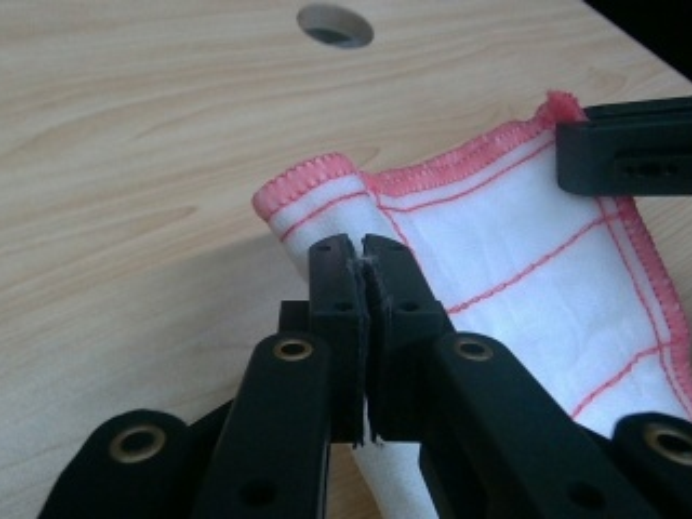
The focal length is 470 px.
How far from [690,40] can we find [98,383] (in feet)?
1.750

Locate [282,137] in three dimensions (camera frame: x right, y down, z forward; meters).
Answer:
(-0.031, -0.059, 0.225)

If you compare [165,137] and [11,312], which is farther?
[165,137]

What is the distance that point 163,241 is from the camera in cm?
17.6

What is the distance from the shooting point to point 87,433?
13.3 centimetres

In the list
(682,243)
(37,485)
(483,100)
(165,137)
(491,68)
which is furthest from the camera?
(491,68)

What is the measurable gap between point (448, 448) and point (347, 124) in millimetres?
199

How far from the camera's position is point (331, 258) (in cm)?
9.3

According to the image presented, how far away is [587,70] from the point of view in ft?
1.126

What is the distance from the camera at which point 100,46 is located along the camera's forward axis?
228 mm

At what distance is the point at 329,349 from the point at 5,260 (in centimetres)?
14.3

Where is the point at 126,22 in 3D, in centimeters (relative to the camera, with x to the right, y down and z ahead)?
(-11.9, -12.8, 24.3)

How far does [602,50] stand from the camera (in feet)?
1.204

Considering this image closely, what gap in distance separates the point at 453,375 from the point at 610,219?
13.6 cm

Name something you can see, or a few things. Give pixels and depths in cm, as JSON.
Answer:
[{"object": "cloth", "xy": [511, 247], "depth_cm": 14.6}]

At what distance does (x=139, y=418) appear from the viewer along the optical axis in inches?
2.32

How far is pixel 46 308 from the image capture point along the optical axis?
15.0 cm

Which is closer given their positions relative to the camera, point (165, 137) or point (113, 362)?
point (113, 362)
